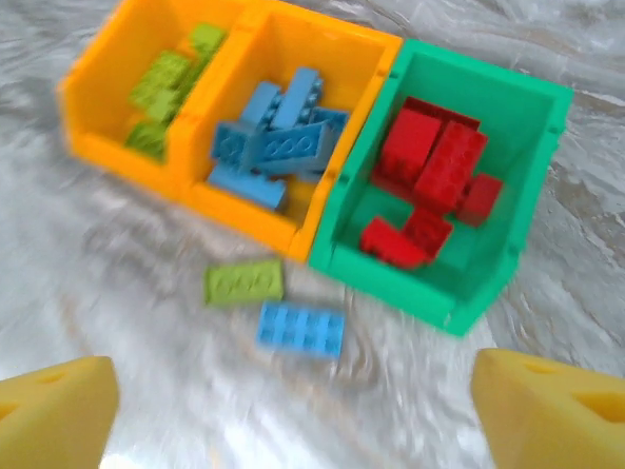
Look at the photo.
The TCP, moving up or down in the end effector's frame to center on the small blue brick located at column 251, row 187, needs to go 4.8 cm down.
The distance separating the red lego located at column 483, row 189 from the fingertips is 26.3 cm.
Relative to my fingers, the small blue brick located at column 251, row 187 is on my left.
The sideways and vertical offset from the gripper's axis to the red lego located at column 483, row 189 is 14.5 cm right and 4.0 cm down.
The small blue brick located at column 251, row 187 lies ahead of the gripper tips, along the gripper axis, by 24.0 cm.
